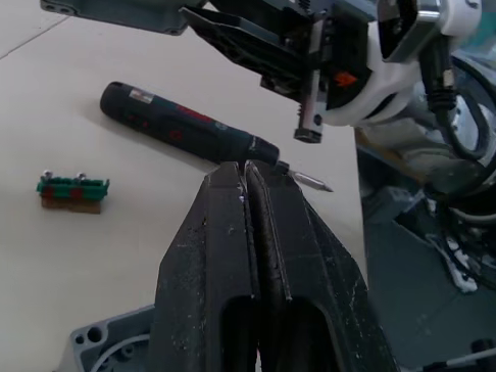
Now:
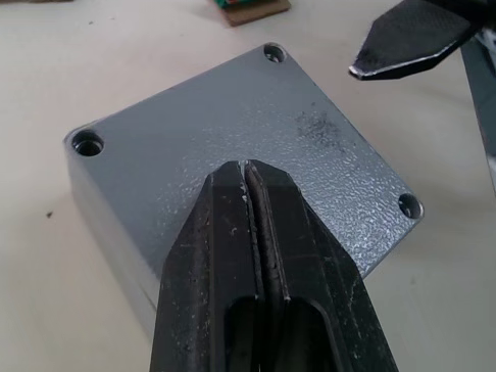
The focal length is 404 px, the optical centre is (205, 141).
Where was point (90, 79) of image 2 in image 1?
[100, 273]
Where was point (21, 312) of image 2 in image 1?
out of view
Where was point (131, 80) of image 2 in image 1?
[126, 278]
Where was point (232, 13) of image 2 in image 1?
hidden
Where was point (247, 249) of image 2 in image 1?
on the gripper
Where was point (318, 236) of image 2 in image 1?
on the gripper
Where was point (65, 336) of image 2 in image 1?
out of view
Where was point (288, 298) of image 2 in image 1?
on the gripper
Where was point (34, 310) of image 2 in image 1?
out of view
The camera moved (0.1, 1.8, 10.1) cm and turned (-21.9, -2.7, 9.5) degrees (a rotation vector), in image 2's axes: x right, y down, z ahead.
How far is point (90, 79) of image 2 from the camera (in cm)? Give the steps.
In image 1: (100, 273)
Lens distortion: small
Without the rotation = (100, 273) rotated by (21.9, 2.7, -9.5) degrees = (135, 127)
Shift in y = 127 − 79 = 48 px
Pixels from centre = 127 − 141 = -14 px
Depth = (focal length × move down − pixels from centre × move ahead) ÷ shift = (404 × 1.8 − (-14) × 10.1) ÷ 48 = (727.2 − (-141.4)) ÷ 48 = 868.6 ÷ 48 = 18.1 cm
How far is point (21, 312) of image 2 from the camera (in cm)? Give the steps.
In image 1: out of view, so can't triangulate
Depth by eye ≈ 12.3 cm
